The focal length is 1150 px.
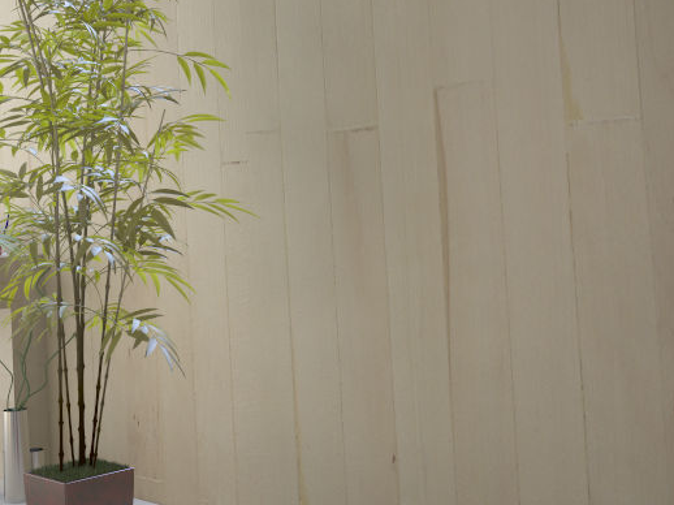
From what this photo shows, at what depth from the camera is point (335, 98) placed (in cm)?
298

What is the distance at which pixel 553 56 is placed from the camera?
8.19 ft

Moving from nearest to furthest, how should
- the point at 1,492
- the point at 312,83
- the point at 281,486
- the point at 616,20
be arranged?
the point at 616,20 < the point at 312,83 < the point at 281,486 < the point at 1,492

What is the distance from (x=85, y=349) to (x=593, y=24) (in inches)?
86.0

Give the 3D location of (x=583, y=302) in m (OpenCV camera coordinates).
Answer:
(0.53, 0.10, 2.49)

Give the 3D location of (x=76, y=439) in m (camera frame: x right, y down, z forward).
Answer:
(-0.89, 0.63, 3.97)

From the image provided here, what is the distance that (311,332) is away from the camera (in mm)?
3101

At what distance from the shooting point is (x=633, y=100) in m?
2.37

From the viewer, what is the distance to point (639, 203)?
2.38m

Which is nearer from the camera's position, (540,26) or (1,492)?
(540,26)

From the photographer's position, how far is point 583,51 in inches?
96.2

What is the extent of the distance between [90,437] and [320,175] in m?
1.43

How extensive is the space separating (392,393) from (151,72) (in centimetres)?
132

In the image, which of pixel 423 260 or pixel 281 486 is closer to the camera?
pixel 423 260

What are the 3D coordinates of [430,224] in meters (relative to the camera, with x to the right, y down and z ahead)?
(0.22, -0.07, 2.78)

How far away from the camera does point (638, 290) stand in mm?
2400

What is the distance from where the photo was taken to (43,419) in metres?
4.07

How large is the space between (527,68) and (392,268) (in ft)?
2.06

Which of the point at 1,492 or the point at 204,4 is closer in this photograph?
the point at 204,4

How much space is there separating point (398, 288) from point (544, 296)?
0.43m

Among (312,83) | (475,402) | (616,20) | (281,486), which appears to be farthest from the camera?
(281,486)

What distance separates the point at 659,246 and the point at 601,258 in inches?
5.4

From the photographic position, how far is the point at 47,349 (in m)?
4.07
